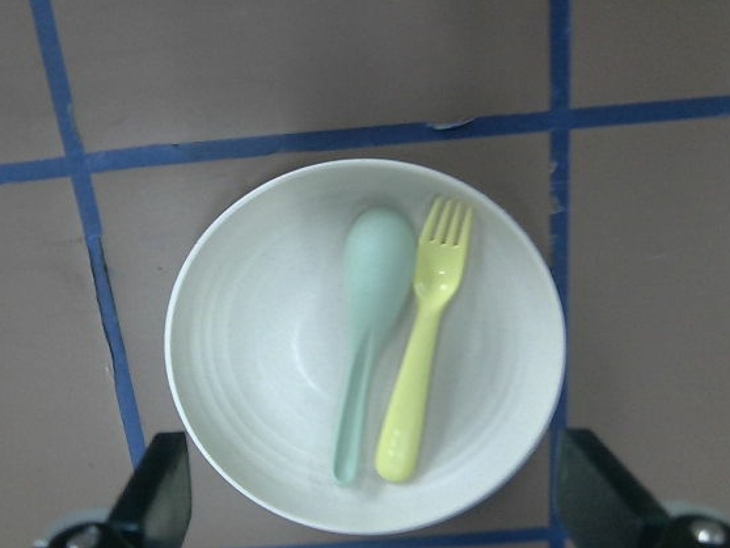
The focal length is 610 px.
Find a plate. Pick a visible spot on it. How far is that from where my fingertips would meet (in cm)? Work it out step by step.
Where the fingertips would meet: at (372, 444), depth ≈ 15.9 cm
Plate: at (258, 362), depth ≈ 33.5 cm
Forward = object depth - fingertip depth = 33.5 - 15.9 = 17.6 cm
Right of the fingertips ≈ -4.9 cm
Down from the fingertips ≈ -0.2 cm
Distance = √(forward² + right² + down²) = √(17.6² + (-4.9)² + (-0.2)²) = 18.3 cm
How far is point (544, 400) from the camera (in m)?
0.317
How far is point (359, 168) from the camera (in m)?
0.294
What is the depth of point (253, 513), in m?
0.369
